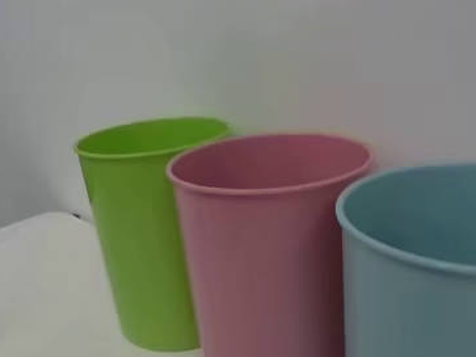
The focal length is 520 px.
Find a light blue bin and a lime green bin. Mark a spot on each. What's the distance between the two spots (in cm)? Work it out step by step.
Light blue bin: pixel (453, 356), depth ≈ 24.9 cm
Lime green bin: pixel (147, 225), depth ≈ 49.6 cm
Difference in the image plane ≈ 20.3 cm
Depth difference = 49.6 − 24.9 = 24.7 cm
Total distance = √(difference in the image plane² + depth difference²) = √(20.3² + 24.7²) = 32.0 cm
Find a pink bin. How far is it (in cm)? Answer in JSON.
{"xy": [270, 277], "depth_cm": 37.1}
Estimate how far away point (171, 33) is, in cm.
59.8
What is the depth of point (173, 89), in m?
0.634
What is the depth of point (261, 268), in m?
0.368
